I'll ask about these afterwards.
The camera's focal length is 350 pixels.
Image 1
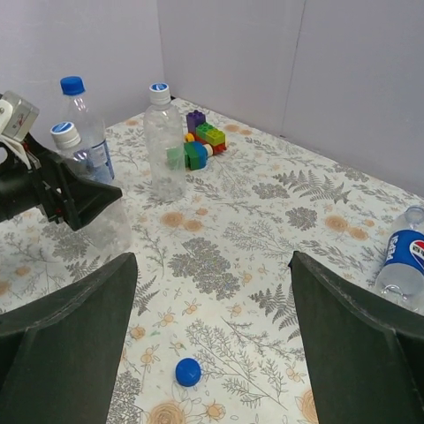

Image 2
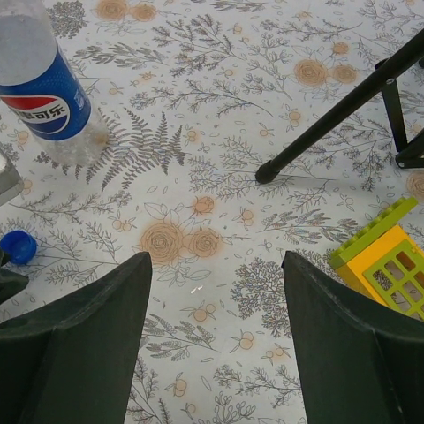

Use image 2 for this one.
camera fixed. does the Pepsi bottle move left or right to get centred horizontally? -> Right
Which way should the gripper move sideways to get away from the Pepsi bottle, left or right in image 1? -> Left
